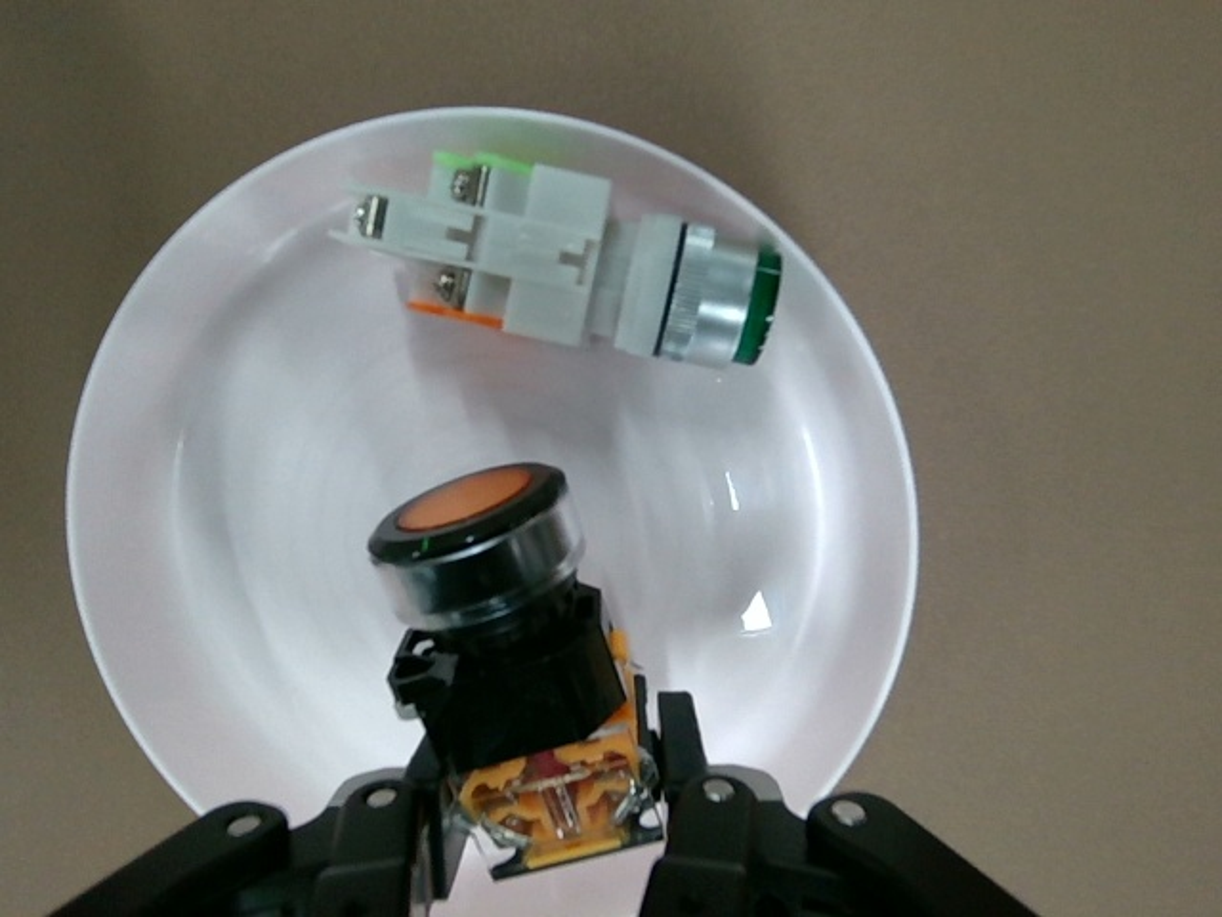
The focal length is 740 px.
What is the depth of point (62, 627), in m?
0.185
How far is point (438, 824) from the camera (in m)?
0.123
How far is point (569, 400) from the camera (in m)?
0.169
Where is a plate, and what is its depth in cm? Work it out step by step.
Location: (270, 402)
Edges: (70, 472), (906, 453)
Span in the image = sqrt((906 - 70)^2 + (472 - 453)^2) = 836 px
Physical span: about 17.8 cm
Depth = focal length * physical span / span in the image = 740 * 17.8 / 836 = 15.8 cm
